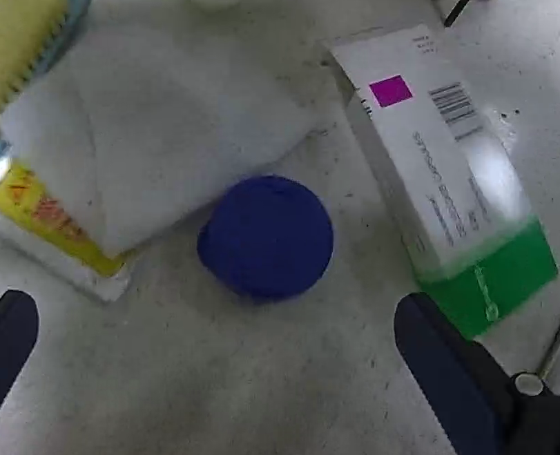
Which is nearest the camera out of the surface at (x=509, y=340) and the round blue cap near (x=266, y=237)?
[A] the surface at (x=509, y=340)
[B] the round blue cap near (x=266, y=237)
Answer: B
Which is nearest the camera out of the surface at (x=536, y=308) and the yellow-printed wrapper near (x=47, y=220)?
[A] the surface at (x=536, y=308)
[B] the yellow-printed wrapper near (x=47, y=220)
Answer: B
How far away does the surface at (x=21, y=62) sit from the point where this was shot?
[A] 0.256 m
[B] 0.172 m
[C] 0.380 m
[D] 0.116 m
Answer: D
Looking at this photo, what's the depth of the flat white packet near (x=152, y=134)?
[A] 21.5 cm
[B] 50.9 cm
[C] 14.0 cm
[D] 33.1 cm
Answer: C
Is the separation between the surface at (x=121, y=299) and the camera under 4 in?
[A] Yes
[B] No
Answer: B
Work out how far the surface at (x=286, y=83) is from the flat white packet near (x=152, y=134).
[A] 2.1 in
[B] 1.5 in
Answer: A
